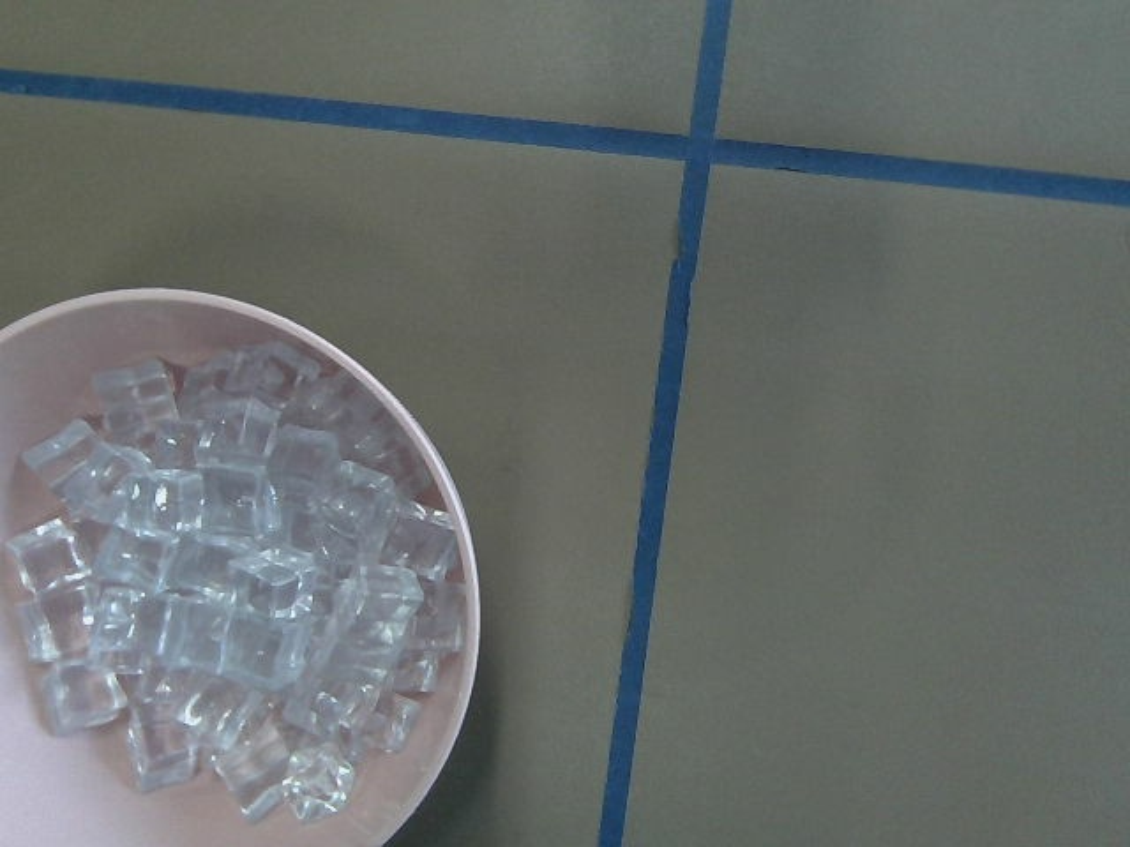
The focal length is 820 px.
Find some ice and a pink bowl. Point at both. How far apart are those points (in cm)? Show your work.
Ice: at (45, 554), depth ≈ 31.1 cm
Pink bowl: at (67, 793), depth ≈ 30.1 cm
Offset across the image ≈ 8.8 cm
Depth offset = 31.1 − 30.1 = 1.0 cm
Total distance = √(offset across the image² + depth offset²) = √(8.8² + 1.0²) = 8.9 cm
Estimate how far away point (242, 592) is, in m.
0.29
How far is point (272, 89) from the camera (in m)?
0.34
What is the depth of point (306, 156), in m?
0.34
